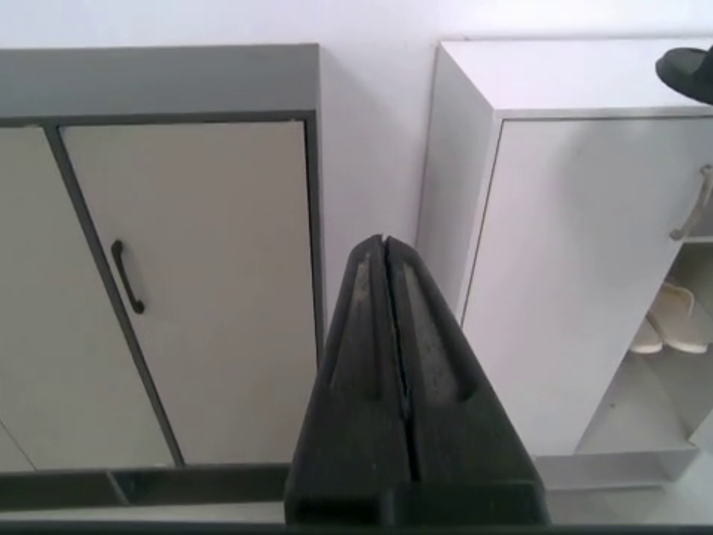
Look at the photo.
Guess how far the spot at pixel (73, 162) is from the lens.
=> 0.445 m
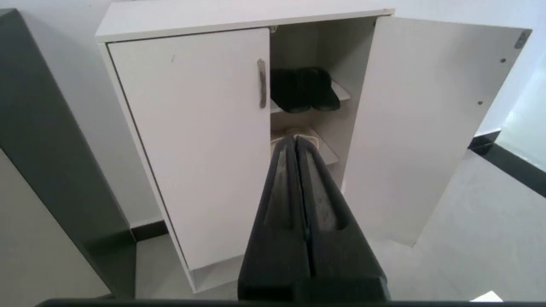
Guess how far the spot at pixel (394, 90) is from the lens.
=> 0.593 m
